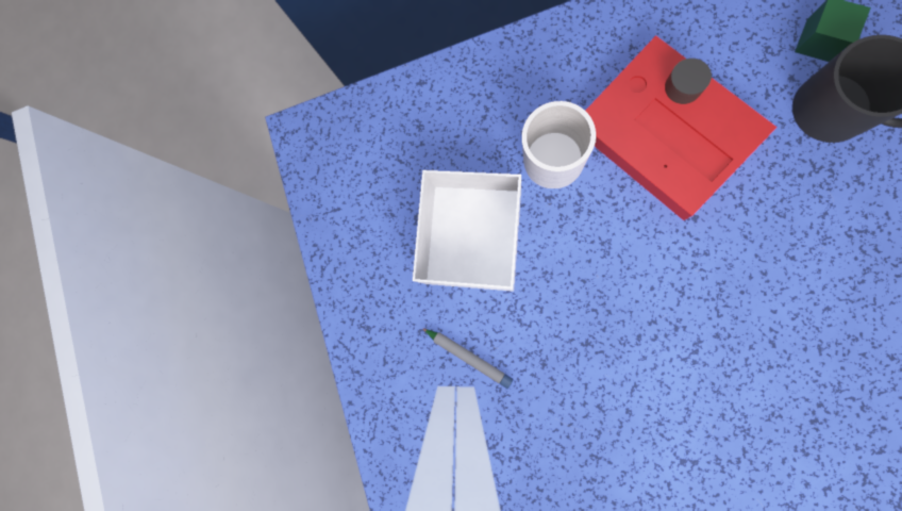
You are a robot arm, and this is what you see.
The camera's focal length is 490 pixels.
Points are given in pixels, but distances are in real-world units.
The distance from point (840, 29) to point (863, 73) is 2.2 inches.
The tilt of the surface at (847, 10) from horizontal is 0°.
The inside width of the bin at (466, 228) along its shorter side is 4.0 inches.
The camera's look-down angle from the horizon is 80°.
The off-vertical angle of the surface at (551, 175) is 0°.
